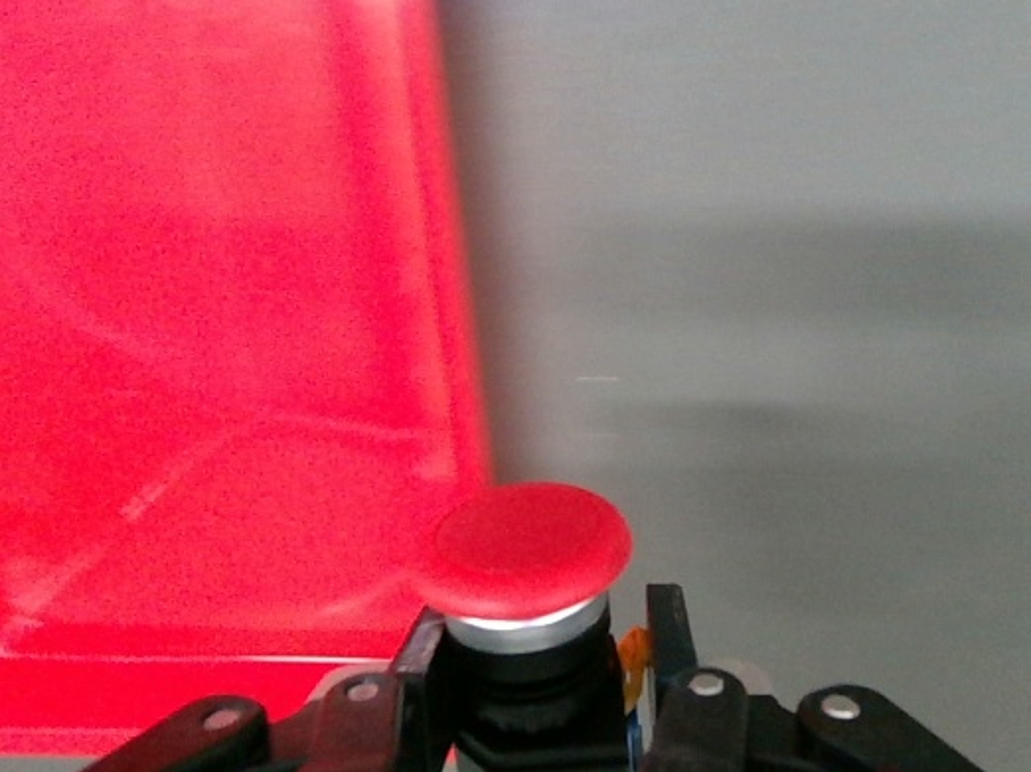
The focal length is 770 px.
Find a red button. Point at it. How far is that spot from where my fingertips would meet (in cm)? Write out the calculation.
Where the fingertips would meet: pixel (558, 661), depth ≈ 16.4 cm
Red button: pixel (532, 551), depth ≈ 12.2 cm
Forward = object depth - fingertip depth = 12.2 - 16.4 = -4.2 cm
Right of the fingertips ≈ -0.2 cm
Down from the fingertips ≈ -3.3 cm
Straight-line distance = √(forward² + right² + down²) = √((-4.2)² + (-0.2)² + (-3.3)²) = 5.3 cm
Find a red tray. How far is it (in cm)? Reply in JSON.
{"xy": [188, 326], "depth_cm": 25.7}
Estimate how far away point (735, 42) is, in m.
0.213
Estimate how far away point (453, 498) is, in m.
0.274
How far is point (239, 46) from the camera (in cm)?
22.2
